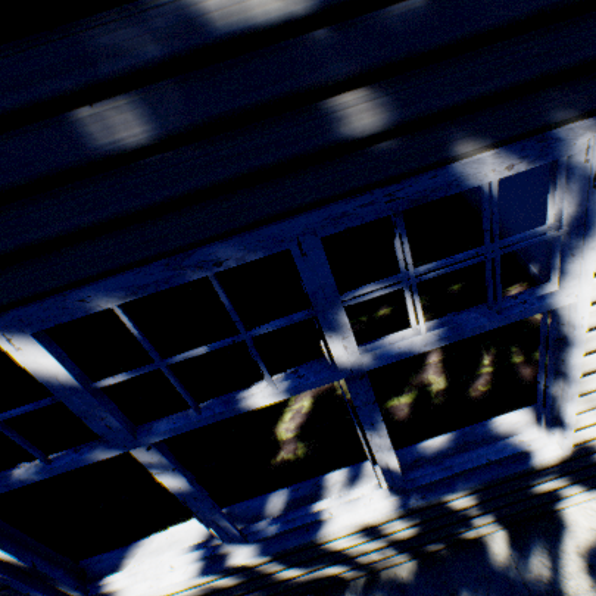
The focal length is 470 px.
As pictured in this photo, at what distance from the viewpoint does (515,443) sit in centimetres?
268

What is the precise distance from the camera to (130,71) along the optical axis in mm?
1052

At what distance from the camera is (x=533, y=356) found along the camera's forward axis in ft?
13.0

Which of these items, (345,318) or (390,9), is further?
(345,318)

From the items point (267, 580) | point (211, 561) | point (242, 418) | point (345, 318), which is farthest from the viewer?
point (242, 418)

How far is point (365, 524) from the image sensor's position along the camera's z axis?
9.26 feet

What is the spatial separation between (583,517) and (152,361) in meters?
4.20

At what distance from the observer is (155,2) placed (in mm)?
963

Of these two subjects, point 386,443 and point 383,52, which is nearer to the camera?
point 383,52

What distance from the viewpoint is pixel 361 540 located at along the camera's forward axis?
116 inches

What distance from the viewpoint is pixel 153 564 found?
2.91 m

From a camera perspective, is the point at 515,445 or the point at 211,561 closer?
the point at 515,445

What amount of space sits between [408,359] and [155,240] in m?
3.40

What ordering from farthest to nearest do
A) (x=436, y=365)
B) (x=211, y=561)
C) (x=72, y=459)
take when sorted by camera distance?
(x=436, y=365), (x=211, y=561), (x=72, y=459)

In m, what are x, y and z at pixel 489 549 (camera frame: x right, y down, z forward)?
(1.26, 1.62, 3.19)

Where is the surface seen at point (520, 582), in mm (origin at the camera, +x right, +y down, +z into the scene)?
(1384, 1731, 3024)

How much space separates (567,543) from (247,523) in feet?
6.61

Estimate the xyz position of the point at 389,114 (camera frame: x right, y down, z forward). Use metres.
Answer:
(0.24, -0.49, 1.19)

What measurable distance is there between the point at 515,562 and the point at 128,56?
11.5ft

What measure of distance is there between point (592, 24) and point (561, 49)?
9cm

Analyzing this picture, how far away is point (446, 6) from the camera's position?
40.4 inches

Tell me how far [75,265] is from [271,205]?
580 millimetres

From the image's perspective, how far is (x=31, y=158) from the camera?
3.81ft
